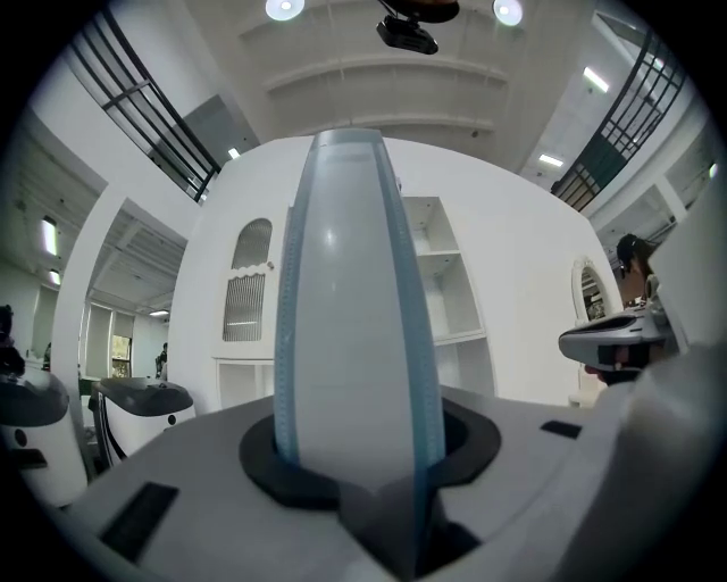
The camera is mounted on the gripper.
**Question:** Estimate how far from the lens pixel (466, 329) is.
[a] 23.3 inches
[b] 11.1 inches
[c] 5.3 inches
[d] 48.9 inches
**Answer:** a

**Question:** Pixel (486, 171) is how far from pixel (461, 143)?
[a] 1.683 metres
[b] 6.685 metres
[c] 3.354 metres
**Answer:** c

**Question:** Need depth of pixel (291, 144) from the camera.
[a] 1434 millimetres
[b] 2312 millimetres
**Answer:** a

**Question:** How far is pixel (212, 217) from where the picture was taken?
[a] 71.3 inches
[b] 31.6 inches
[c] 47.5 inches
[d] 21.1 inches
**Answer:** c

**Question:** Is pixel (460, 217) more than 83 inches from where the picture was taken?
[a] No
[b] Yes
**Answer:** a

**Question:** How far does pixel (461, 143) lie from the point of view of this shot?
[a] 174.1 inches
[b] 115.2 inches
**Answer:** b

